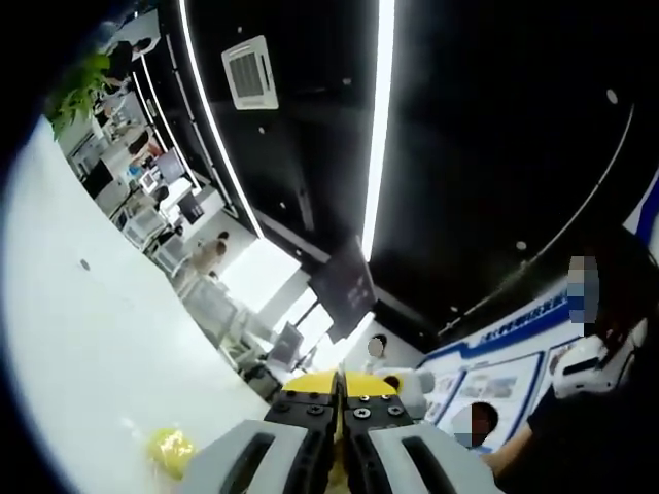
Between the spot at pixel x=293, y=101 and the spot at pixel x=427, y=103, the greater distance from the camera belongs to the spot at pixel x=293, y=101.
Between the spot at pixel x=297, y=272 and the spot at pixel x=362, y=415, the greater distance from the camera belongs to the spot at pixel x=297, y=272.
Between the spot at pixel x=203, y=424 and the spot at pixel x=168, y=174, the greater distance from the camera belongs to the spot at pixel x=168, y=174.
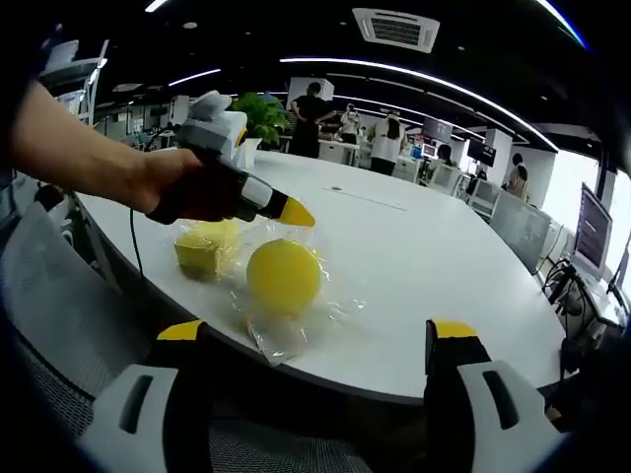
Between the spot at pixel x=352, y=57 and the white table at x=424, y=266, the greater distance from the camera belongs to the spot at pixel x=352, y=57.
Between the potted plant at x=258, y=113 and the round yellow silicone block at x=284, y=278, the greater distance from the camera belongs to the potted plant.
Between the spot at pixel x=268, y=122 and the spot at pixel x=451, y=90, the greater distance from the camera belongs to the spot at pixel x=451, y=90.
